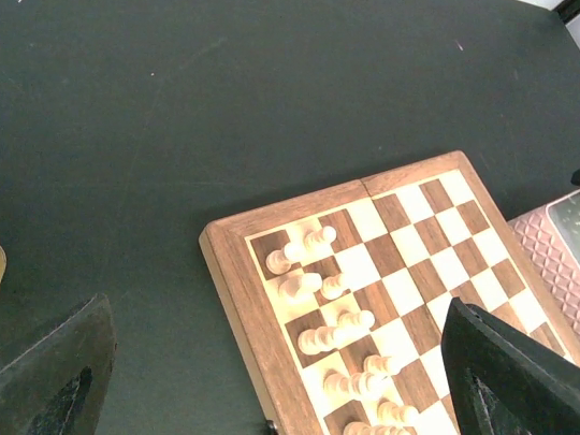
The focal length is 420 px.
Q: Would a 0.3 m advance of the TCP along its approach vector fall short of the pale pawn at (x=295, y=289)?
A: nope
Q: Is the tool tip left of the board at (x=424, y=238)?
A: yep
Q: how much do we shift the wrist sideways to center the fingers on the pale pawn at (x=295, y=289)
(in m)
A: My estimate is 0.009 m right.
Q: In gripper-forward terms, how far away is the board from the tips, in m?
A: That'd be 0.230 m.
